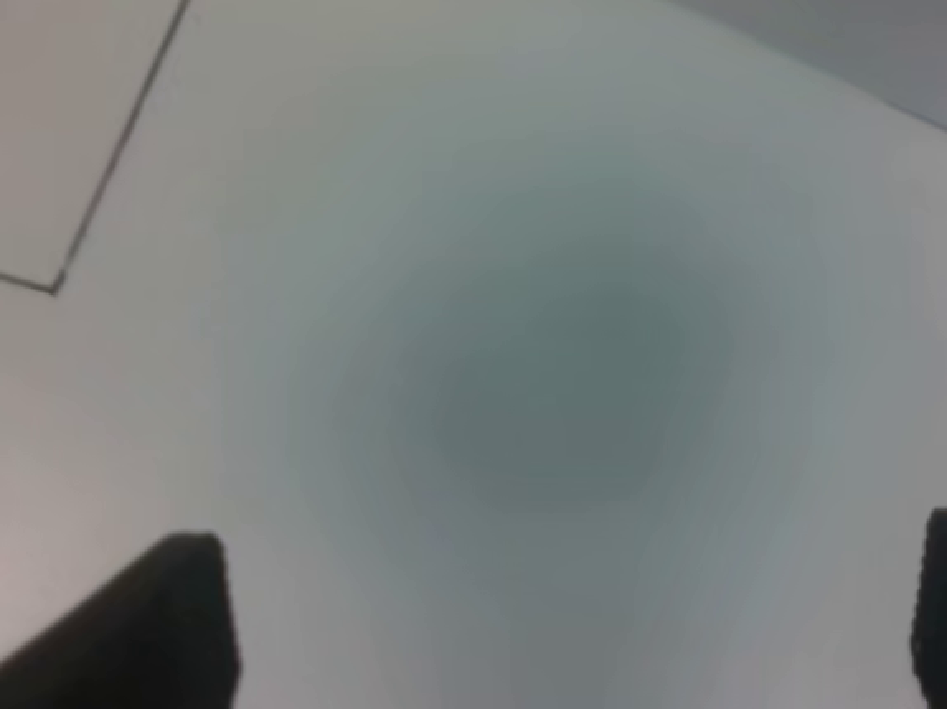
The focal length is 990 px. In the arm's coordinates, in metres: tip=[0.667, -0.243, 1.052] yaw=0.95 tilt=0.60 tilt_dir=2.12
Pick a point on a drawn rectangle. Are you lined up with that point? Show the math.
Drawn rectangle: at (60, 286)
Spot straight below the gripper: (340, 506)
Offset right in the picture ≈ -0.109 m
Offset up in the picture ≈ 0.085 m
Picture right, in the arm's axes = (cos(yaw), sin(yaw)) = (cos(0.95), sin(0.95)) = (0.582, 0.813)
Picture up, in the arm's axes = (-sin(yaw), cos(yaw)) = (-0.813, 0.582)
Move = offset right × picture right + offset up × picture up = -0.109 × (0.582, 0.813) + 0.085 × (-0.813, 0.582) = (-0.133, -0.039) m
Target = tip + move = (0.667, -0.243) + (-0.133, -0.039) = (0.534, -0.282) m
Length of the move = √((-0.133)² + (-0.039)²) = 0.139 m
Lined up (within 0.02 m)? 0.139 ≥ 0.02, so no
